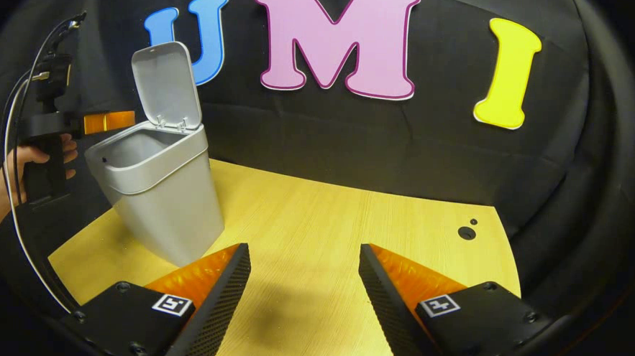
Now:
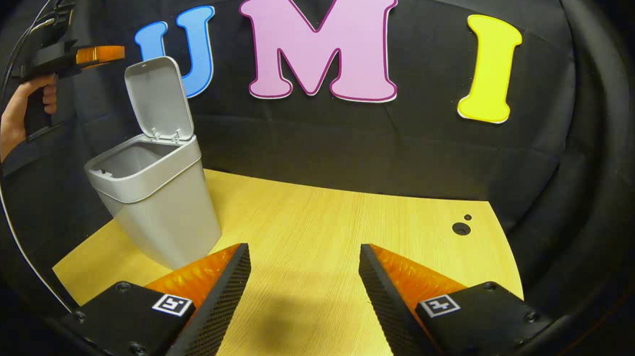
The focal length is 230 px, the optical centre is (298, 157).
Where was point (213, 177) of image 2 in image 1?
[218, 168]
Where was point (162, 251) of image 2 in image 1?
[162, 245]
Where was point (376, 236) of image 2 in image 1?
[381, 236]
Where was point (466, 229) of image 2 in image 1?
[471, 233]
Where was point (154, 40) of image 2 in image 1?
[164, 26]
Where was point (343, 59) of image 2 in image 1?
[361, 54]
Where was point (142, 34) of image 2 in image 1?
[152, 19]
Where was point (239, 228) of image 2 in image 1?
[243, 222]
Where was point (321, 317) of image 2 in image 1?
[324, 317]
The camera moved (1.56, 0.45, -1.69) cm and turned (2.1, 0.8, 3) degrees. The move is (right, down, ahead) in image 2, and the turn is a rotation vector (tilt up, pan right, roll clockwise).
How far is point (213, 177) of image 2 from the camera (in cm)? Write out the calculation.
In image 1: (218, 168)
Lens distortion: small
Without the rotation = (218, 168) rotated by (-2.1, -0.8, -3) degrees = (215, 181)
Shift in y = 181 - 177 = 4 px, too small to triangulate
Depth by eye ≈ 82.5 cm
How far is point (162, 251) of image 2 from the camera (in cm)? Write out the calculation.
In image 1: (162, 245)
Lens distortion: too large to triangulate
Depth by eye ≈ 36.2 cm
